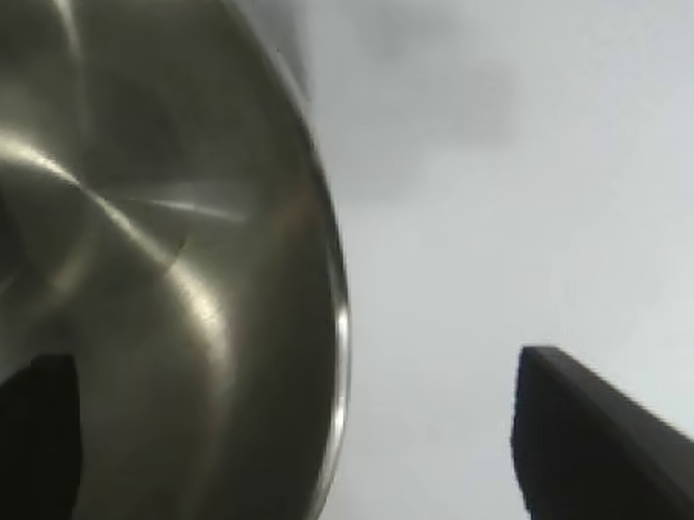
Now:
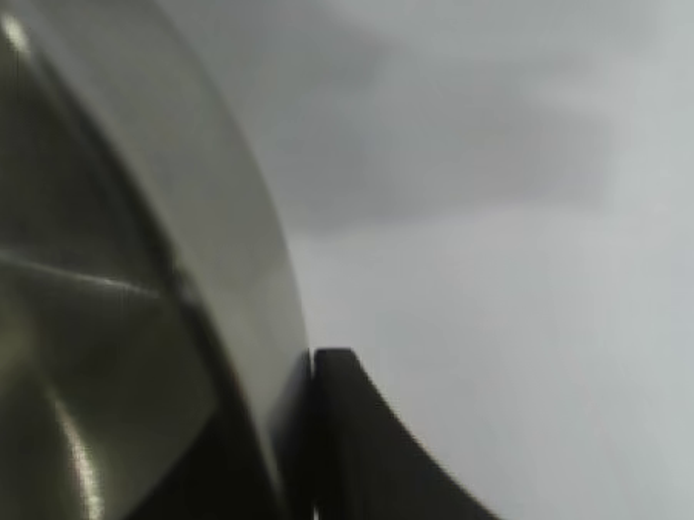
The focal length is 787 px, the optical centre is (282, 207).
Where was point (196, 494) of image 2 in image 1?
on the gripper
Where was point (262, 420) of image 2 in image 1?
on the gripper
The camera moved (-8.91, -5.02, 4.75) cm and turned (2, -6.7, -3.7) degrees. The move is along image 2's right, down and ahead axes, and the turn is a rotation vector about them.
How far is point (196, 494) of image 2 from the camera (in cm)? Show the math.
Same point in image 1: it moves with the camera, so can't triangulate
Estimated depth: about 8.0 cm
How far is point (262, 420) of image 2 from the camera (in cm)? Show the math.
Same point in image 1: it moves with the camera, so can't triangulate
Estimated depth: about 9.5 cm
